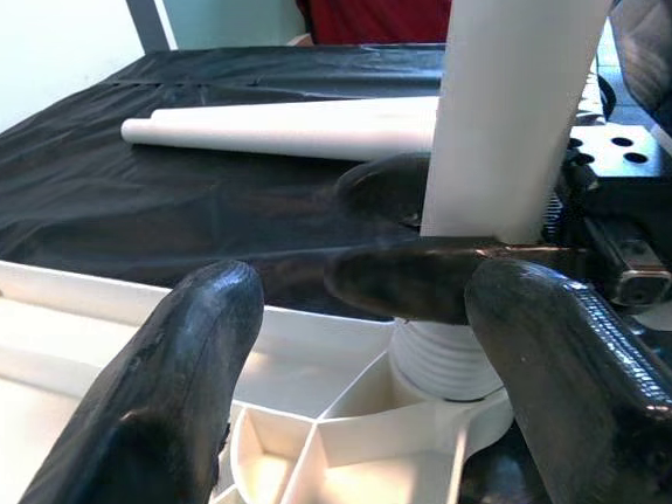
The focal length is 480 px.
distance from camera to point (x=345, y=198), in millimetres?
183 mm

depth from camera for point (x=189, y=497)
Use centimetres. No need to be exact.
7 cm

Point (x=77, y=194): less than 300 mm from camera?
nope

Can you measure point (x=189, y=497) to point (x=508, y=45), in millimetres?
106 mm

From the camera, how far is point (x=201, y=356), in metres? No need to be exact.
0.07 m

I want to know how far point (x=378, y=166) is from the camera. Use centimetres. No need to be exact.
18 cm

